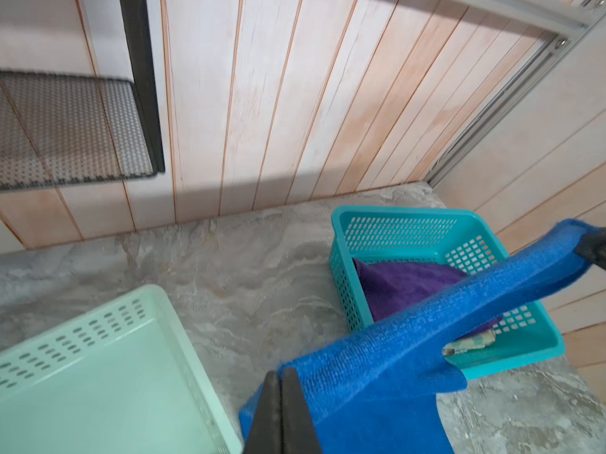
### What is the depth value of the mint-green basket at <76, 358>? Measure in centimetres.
Approximately 28.8 centimetres

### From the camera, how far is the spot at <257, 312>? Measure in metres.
Approximately 0.404 metres

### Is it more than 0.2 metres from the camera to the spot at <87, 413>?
Yes

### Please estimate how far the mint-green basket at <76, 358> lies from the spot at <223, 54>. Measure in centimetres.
Approximately 37.6 centimetres

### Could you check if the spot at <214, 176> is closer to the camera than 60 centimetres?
Yes

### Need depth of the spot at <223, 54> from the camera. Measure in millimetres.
Approximately 293 millimetres

